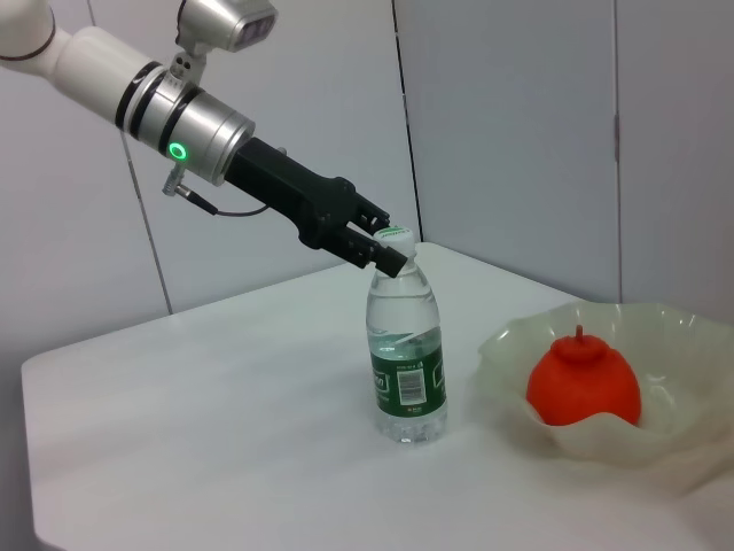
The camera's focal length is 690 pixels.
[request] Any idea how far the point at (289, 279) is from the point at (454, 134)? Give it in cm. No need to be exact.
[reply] ~32 centimeters.
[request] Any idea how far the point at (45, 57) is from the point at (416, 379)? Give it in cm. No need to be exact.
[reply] ~35 centimeters.
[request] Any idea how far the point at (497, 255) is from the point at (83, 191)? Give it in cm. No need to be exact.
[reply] ~54 centimeters.
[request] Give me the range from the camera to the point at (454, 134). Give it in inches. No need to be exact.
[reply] ~37 inches.
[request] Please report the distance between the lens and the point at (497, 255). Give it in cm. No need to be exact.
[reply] ~95 centimeters.
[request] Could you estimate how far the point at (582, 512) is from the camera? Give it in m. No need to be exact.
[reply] ~0.48 meters.
